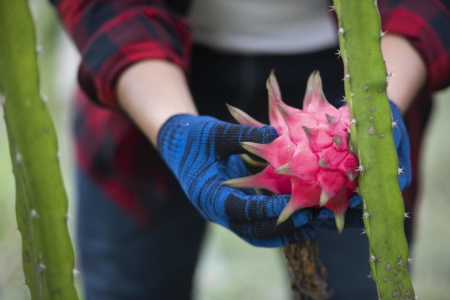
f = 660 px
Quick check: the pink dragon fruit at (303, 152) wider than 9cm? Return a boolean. true
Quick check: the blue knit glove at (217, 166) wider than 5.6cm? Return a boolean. true
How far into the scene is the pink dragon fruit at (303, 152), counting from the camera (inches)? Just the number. 24
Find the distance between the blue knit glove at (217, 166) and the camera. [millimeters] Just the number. 697
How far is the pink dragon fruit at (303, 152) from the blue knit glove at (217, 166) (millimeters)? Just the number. 127
